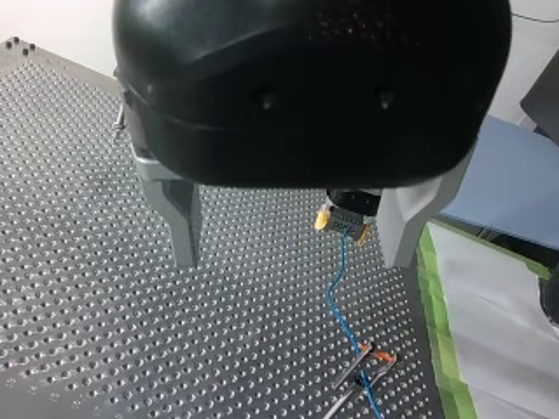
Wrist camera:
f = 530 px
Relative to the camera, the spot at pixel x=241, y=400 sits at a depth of 544 mm.
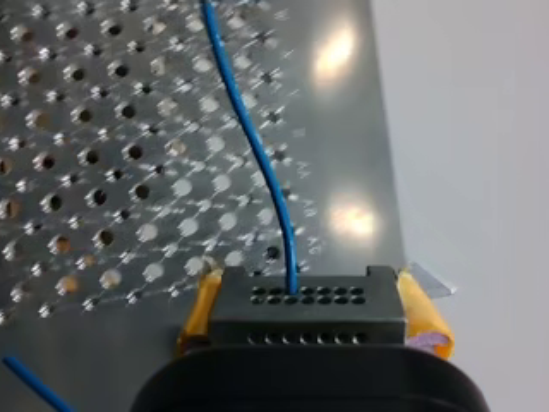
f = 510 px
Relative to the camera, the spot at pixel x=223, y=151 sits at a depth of 262 mm.
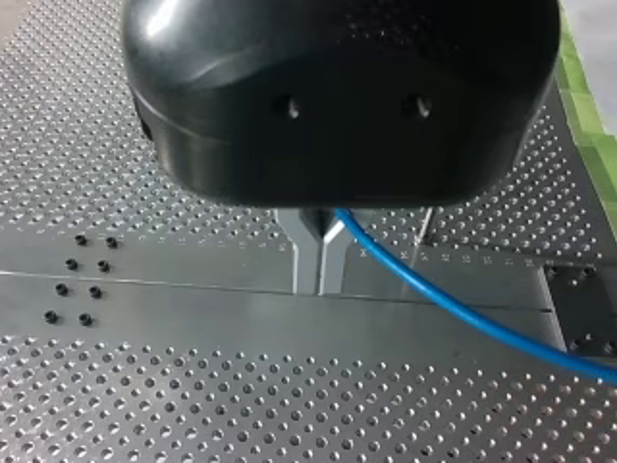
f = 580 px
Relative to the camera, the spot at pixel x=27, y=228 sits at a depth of 570 mm.
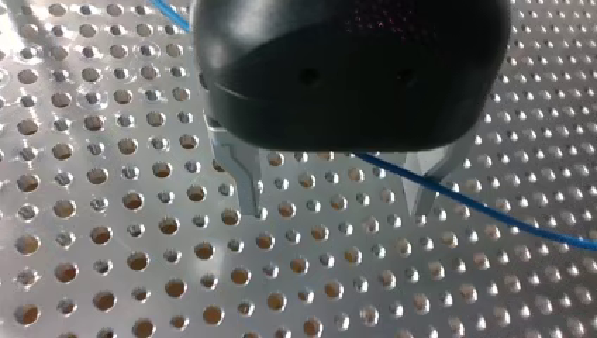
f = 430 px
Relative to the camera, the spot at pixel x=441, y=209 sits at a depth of 237 mm.
